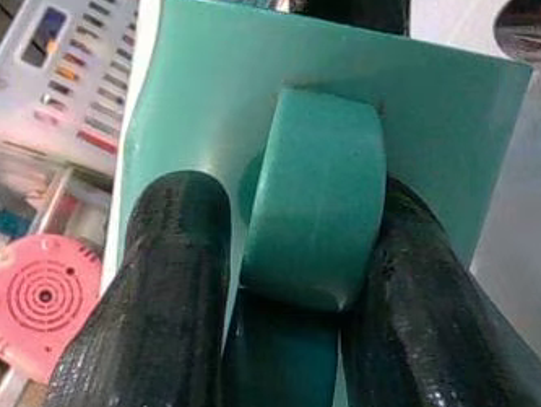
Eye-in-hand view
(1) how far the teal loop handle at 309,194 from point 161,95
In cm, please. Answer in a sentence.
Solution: The real-world distance between the teal loop handle at 309,194 and point 161,95 is approximately 4.1 cm.
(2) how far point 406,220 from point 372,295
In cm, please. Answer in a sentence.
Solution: The real-world distance between point 406,220 and point 372,295 is approximately 1.2 cm.
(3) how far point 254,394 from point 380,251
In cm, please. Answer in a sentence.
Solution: The real-world distance between point 254,394 and point 380,251 is approximately 2.3 cm.
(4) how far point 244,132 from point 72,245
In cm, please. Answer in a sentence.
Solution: The real-world distance between point 244,132 and point 72,245 is approximately 58.7 cm.
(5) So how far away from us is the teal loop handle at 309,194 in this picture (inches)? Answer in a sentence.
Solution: The camera sees the teal loop handle at 309,194 at a depth of 3.1 in.
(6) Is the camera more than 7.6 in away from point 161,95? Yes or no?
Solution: No
